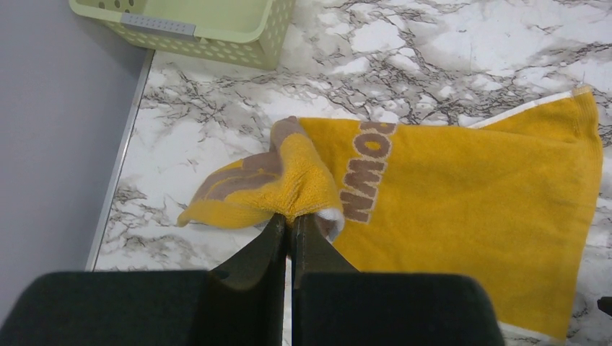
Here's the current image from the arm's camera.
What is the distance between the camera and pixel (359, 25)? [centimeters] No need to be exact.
35 cm

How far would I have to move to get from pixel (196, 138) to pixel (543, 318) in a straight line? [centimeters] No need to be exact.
39 cm

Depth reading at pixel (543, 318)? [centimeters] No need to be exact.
28 cm

